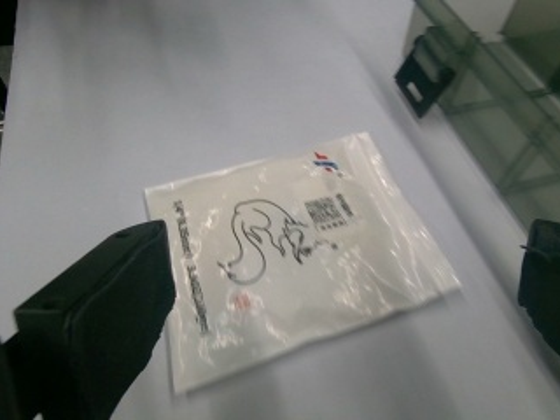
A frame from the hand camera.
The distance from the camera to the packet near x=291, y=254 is 140 millimetres.
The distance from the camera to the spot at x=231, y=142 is 170 millimetres.
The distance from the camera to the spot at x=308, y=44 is 208 millimetres.
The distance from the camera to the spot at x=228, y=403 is 114 millimetres.
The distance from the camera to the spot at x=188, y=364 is 121 millimetres.
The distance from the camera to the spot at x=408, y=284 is 132 millimetres.
